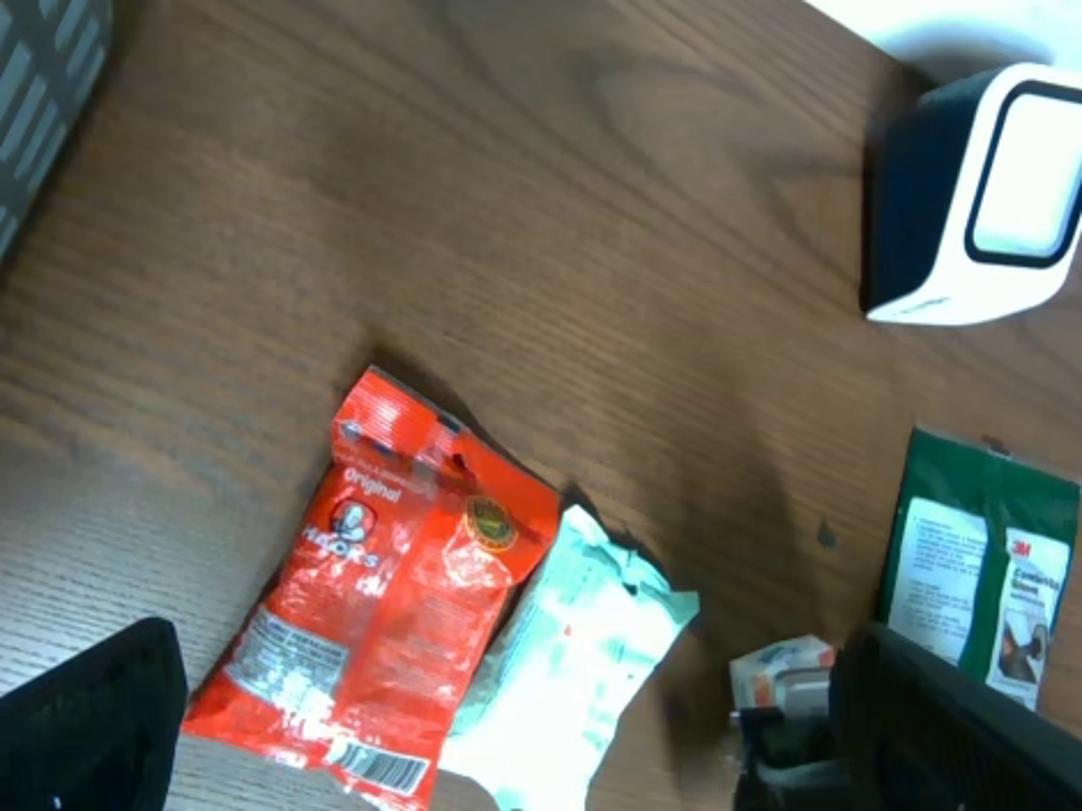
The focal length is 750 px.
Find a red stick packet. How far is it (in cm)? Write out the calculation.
Position in the image: (337, 687)
Edges: (290, 555), (481, 650)
Apparent size = sqrt((481 - 290)^2 + (650 - 555)^2) = 213 px
Actual size ≈ 9.0 cm
Depth = focal length * actual size / apparent size = 750 * 9.0 / 213 = 31.7 cm
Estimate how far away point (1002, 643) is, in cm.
42.9
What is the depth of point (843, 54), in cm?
42.1
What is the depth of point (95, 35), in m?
0.241
